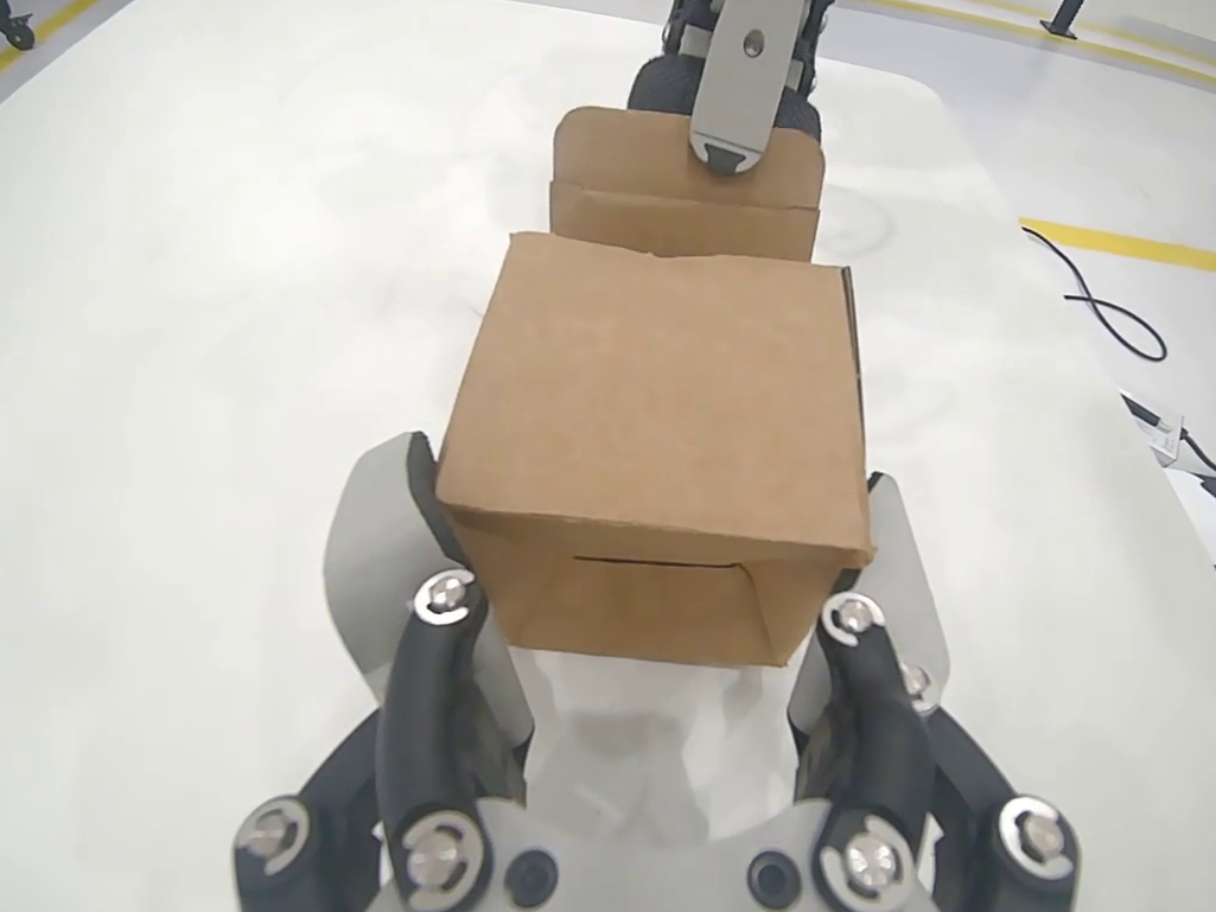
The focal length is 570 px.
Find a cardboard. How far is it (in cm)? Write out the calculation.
Position in the image: (650, 480)
Opposite edges: (447, 432), (865, 475)
Size in pixels = sqrt((865 - 447)^2 + (475 - 432)^2) = 420 px
Actual size ≈ 8.0 cm
Distance = focal length * actual size / size in pixels = 570 * 8.0 / 420 = 10.9 cm
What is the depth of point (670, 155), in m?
0.16
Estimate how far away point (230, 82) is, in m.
0.30
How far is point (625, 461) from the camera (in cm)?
10.5
